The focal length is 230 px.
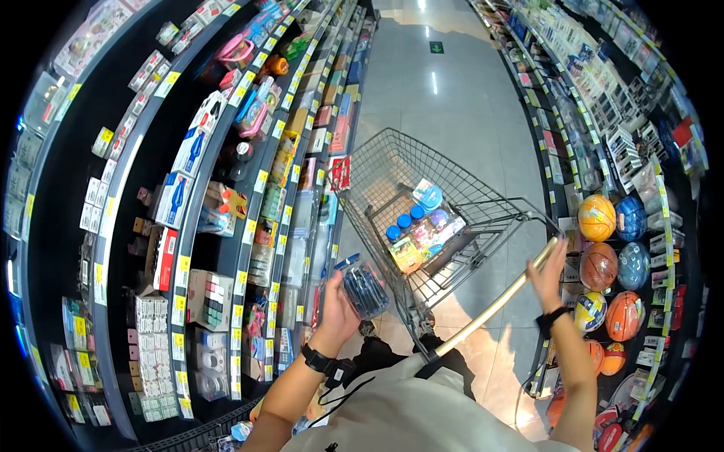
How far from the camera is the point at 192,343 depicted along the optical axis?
586 mm

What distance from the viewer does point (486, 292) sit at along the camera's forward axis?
1.255 metres

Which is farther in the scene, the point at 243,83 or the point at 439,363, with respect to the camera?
the point at 243,83

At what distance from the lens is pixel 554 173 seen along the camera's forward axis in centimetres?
111.1

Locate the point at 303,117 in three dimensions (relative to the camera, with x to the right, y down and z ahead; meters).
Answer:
(-0.275, -0.540, 1.025)

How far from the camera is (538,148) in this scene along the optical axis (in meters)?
1.243

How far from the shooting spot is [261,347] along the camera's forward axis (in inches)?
31.84

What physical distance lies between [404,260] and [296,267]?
0.529 m

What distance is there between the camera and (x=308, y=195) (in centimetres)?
117.6

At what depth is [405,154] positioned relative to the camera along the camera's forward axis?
1.028 metres

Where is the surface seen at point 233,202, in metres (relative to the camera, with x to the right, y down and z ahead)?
(-0.423, -0.085, 0.699)

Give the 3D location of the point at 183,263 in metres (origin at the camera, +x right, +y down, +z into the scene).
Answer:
(-0.463, 0.094, 0.477)

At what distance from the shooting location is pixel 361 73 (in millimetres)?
1682

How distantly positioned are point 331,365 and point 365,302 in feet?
0.466

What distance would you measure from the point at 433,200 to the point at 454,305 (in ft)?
2.195

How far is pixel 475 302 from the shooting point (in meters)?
1.248

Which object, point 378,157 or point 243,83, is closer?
point 243,83

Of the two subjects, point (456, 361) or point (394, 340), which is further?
point (394, 340)

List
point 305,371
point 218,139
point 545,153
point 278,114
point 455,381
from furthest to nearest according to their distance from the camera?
point 545,153 → point 278,114 → point 218,139 → point 455,381 → point 305,371

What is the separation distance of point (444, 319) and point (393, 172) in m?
0.897

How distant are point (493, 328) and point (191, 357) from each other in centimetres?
157.4

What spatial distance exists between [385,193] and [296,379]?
93.6 centimetres

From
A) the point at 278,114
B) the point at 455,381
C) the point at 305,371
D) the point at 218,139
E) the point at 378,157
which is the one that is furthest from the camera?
the point at 378,157
